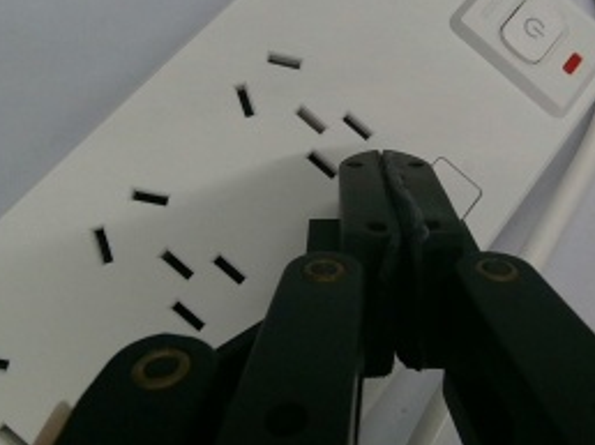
1. how wide the white push switch seen at x=533, y=26 is, in m?
0.013 m
